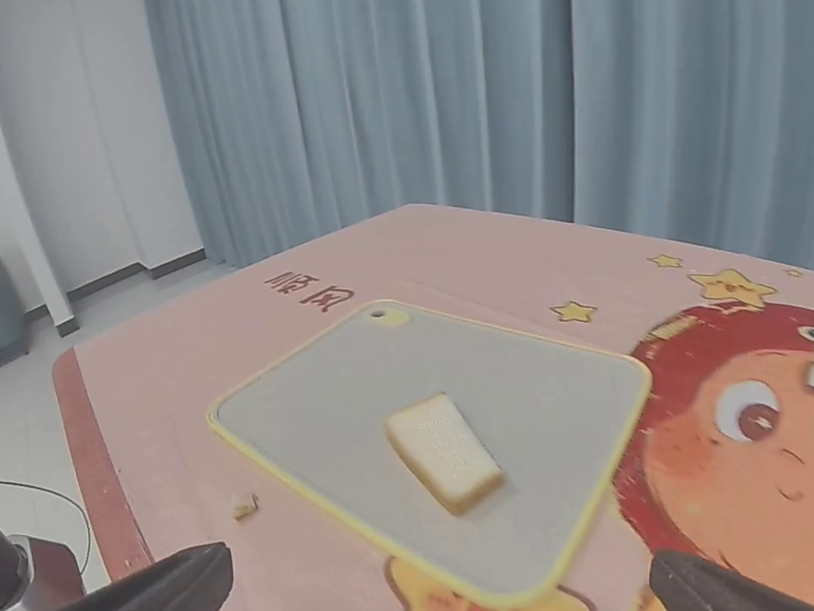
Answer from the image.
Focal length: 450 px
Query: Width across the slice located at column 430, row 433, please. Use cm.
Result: 3.8
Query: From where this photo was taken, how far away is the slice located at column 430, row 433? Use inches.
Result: 9.5
